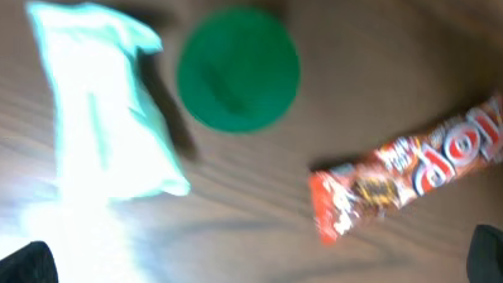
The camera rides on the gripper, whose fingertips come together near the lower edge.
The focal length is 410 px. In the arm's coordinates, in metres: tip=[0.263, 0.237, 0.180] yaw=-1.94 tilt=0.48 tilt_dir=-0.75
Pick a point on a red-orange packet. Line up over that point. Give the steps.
Red-orange packet: pixel (363, 190)
Going straight down, the gripper lands at: (199, 172)
Offset right in the image ~ 0.114 m
Offset up in the image ~ -0.012 m
Image right, in the arm's axes = (cos(yaw), sin(yaw)) = (cos(-1.94), sin(-1.94)) = (-0.361, -0.933)
Image up, in the arm's axes = (-sin(yaw), cos(yaw)) = (0.933, -0.361)
Move = offset right * image right + offset up * image up = 0.114 * (-0.361, -0.933) + (-0.012) * (0.933, -0.361) = (-0.052, -0.102) m
Target = tip + move = (0.263, 0.237) + (-0.052, -0.102) = (0.211, 0.135) m
Length of the move = sqrt((-0.052)**2 + (-0.102)**2) = 0.114 m
Lined up already (within 0.02 m)? 0.114 >= 0.02, so no
